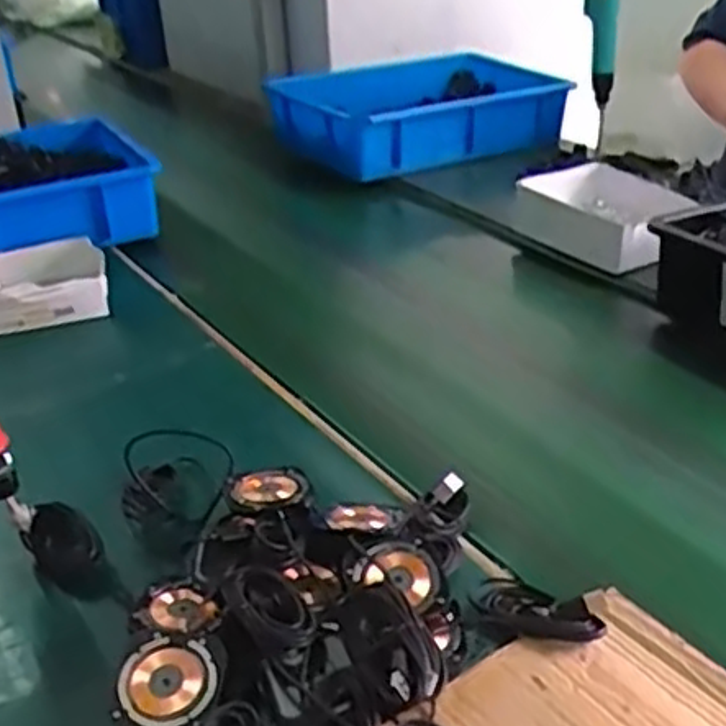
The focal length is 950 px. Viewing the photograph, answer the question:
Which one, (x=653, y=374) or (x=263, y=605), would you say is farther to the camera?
(x=653, y=374)

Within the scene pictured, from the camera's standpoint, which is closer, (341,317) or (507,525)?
(507,525)

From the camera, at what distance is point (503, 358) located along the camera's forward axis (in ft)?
4.08

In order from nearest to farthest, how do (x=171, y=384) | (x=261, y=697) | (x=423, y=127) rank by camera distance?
(x=261, y=697) → (x=171, y=384) → (x=423, y=127)

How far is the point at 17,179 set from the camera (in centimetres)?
130.7

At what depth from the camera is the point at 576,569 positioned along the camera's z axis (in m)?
0.65

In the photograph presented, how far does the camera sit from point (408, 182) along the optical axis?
1337 millimetres

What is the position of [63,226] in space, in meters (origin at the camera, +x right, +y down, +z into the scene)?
(-0.352, -0.159, 1.126)

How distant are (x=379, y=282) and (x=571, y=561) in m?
0.74

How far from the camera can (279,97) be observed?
1.42 metres

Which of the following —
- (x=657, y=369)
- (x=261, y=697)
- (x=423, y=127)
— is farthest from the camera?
(x=423, y=127)

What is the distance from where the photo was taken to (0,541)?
688 millimetres

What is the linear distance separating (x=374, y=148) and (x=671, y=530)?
78.1 cm

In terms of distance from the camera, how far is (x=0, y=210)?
110.5 cm

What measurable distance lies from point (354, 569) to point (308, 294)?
843 millimetres

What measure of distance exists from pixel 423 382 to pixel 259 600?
2.597 ft

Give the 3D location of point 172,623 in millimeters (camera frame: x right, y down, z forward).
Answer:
(-115, 158, 571)

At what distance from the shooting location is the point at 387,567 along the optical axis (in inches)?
23.01

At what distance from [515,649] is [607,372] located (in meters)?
0.60

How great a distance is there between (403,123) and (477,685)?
35.66 inches

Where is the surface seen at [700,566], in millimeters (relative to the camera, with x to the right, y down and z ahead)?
(233, 140, 643)

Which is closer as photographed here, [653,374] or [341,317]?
[653,374]

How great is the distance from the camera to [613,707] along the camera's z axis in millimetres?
519
